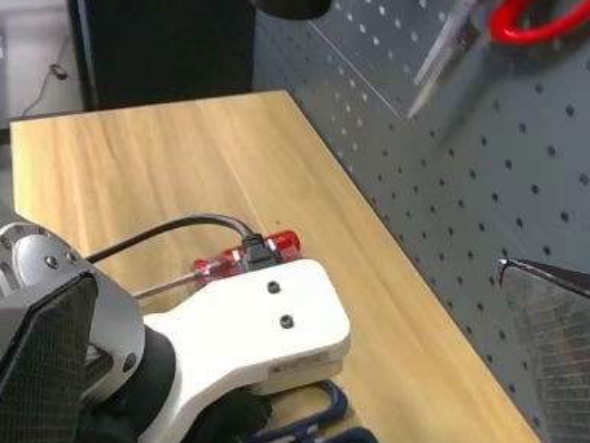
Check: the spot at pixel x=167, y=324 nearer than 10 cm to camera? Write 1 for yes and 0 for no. 0
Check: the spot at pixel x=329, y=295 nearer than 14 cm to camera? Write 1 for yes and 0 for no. 0
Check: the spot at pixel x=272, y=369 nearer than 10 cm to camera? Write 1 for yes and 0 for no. 0
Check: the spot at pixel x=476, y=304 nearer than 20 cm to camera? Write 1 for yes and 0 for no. 0
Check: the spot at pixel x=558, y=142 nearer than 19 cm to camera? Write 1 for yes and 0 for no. 0
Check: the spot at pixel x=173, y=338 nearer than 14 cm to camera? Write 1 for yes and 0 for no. 0
